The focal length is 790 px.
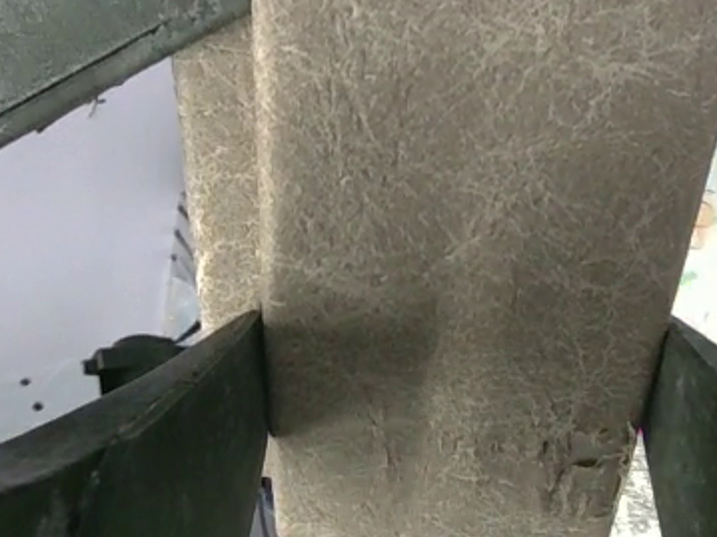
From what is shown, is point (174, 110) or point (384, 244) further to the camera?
point (174, 110)

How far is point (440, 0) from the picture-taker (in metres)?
0.100

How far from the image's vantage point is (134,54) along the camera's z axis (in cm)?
12.0

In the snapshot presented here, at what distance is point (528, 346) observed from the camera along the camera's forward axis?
0.124 metres

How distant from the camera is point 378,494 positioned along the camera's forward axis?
0.485 ft

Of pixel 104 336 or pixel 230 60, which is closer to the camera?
pixel 230 60

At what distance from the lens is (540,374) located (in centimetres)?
12.6

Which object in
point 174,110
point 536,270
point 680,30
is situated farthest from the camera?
point 174,110

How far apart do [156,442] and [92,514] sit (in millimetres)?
16

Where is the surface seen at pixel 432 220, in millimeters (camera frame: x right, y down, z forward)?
(11, -7, 115)

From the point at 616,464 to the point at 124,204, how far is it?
2.529ft

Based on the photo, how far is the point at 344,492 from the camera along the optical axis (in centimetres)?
15.0

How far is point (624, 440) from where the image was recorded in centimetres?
13.2

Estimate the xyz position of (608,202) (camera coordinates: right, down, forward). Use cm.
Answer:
(3.6, -0.9, 10.8)

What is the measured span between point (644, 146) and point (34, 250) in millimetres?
806

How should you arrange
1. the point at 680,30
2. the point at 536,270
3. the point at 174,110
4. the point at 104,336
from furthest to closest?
the point at 104,336 → the point at 174,110 → the point at 536,270 → the point at 680,30

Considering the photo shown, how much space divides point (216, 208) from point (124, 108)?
2.305 feet

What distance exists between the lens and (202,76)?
126mm

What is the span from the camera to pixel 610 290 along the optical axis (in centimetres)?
11.6

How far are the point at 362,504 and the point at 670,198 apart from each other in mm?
82

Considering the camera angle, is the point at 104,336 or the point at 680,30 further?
the point at 104,336

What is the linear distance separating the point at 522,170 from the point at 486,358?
0.110 ft

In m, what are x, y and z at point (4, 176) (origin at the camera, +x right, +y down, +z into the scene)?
(-0.329, -0.088, 0.777)
